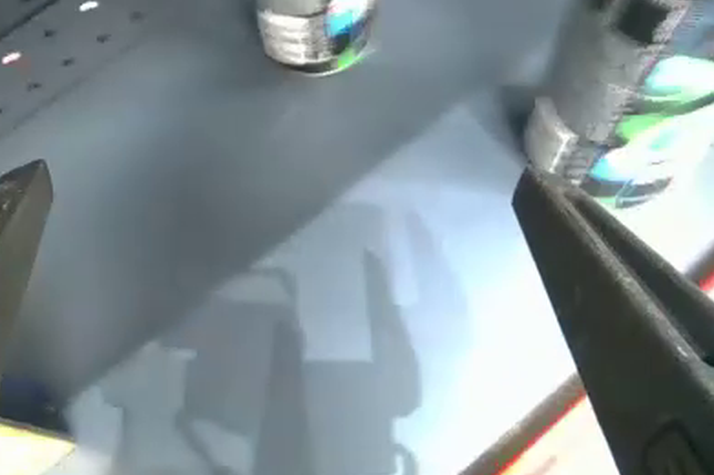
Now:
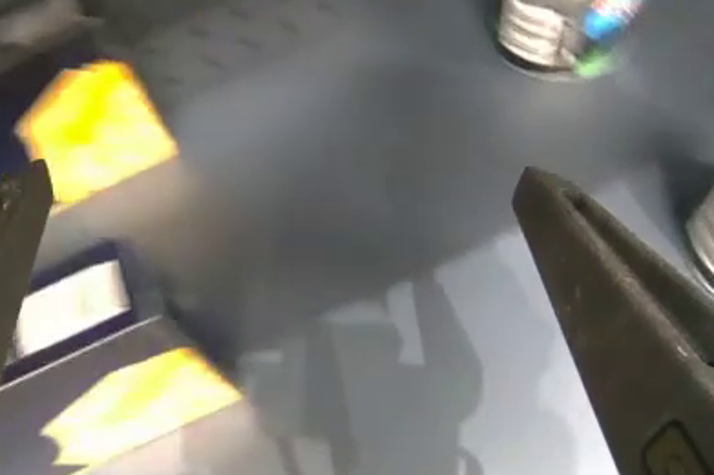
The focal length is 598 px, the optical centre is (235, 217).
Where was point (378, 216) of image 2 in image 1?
[185, 234]
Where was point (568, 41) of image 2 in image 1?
[321, 40]
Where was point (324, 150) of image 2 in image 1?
[124, 179]
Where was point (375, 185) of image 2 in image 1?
[177, 205]
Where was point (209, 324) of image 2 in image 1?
[37, 378]
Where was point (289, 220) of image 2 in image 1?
[101, 255]
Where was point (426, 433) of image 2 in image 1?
[258, 433]
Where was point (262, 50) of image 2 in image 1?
[46, 89]
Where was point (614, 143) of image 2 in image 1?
[380, 126]
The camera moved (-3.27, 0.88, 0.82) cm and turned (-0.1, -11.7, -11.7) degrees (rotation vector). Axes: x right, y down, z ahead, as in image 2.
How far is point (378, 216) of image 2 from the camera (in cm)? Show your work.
Same point in image 1: (185, 234)
Lens distortion: small
Corrected for the turn = (185, 234) rotated by (0.1, 11.7, 11.7) degrees = (304, 235)
Shift in x = 304 − 378 = -74 px
Pixels from centre = 304 − 235 = 69 px
Depth = (focal length × move right − pixels from centre × move ahead) / shift = (598 × (-3.27) − 69 × 0.82) / (-74) = (-1955.46 − 56.58) / (-74) = -2012.04 / (-74) = 27.2 cm
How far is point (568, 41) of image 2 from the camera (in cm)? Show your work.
Same point in image 1: (321, 40)
Lens distortion: small
Corrected for the turn = (321, 40) rotated by (0.1, 11.7, 11.7) degrees = (488, 64)
Shift in x = 488 − 568 = -80 px
Pixels from centre = 488 − 235 = 253 px
Depth = (focal length × move right − pixels from centre × move ahead) / shift = (598 × (-3.27) − 253 × 0.82) / (-80) = (-1955.46 − 207.46) / (-80) = -2162.92 / (-80) = 27.0 cm
